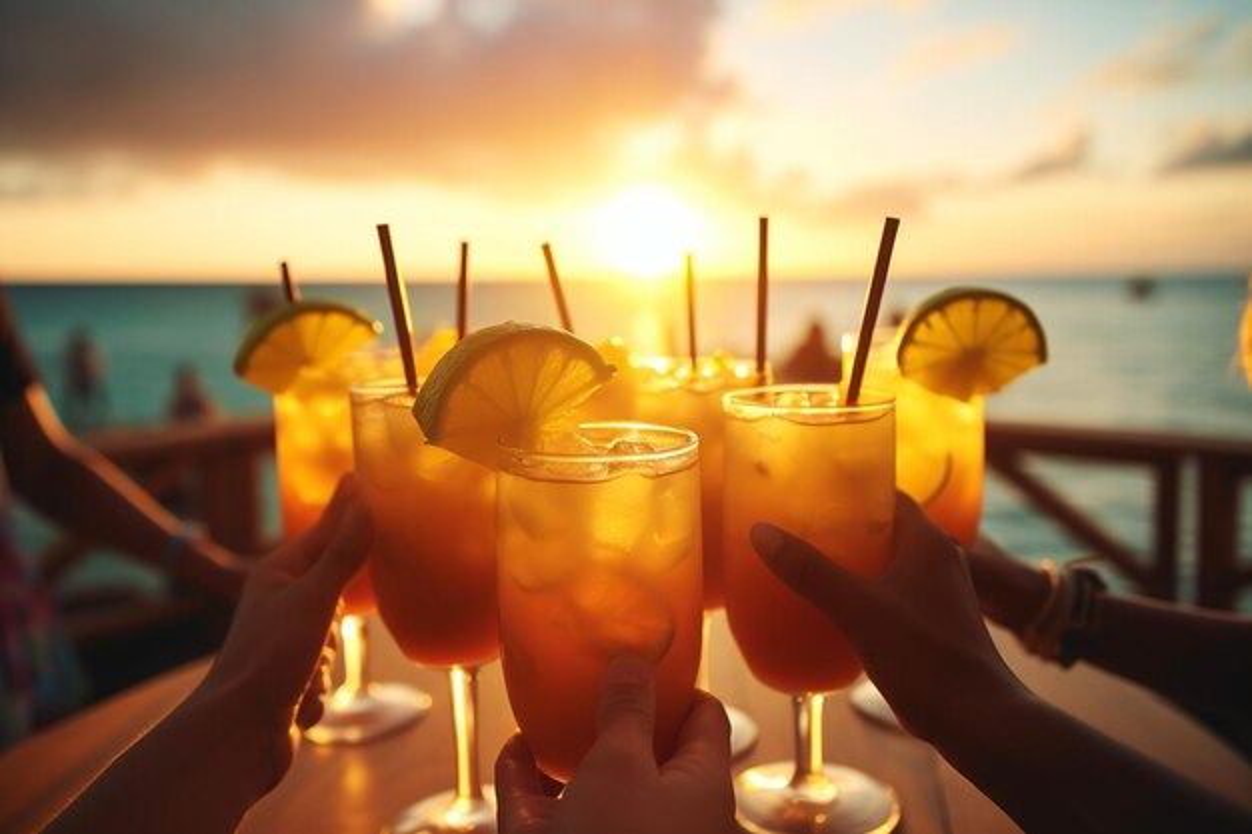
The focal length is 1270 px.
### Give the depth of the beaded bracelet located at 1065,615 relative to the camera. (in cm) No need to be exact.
61 cm

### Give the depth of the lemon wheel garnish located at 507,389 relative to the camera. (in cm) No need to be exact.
43 cm

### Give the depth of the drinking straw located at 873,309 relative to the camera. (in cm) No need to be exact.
49 cm

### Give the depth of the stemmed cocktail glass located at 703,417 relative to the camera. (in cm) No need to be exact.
59 cm

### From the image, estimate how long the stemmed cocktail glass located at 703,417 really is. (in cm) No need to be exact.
18 cm

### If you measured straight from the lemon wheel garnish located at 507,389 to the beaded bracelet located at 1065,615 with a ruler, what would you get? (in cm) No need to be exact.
32 cm

